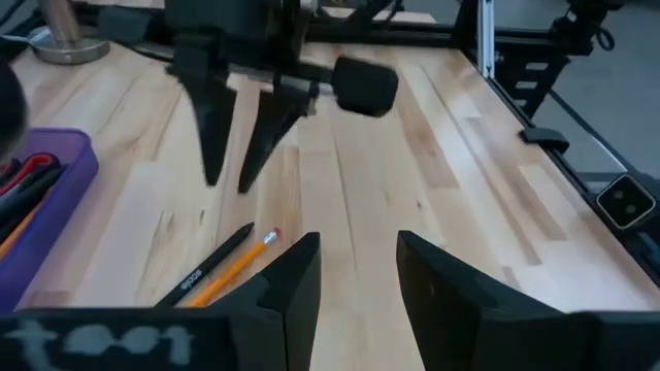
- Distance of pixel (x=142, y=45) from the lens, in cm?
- About 21.9 cm from the camera.
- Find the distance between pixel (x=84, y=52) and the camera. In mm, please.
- Maybe 480 mm.
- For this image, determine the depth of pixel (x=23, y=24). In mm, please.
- It's roughly 509 mm from the lens.
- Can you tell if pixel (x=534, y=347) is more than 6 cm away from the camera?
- no
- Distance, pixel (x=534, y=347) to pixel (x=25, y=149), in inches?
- approx 17.4 in
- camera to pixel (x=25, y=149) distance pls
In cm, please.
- 32.8 cm or so.
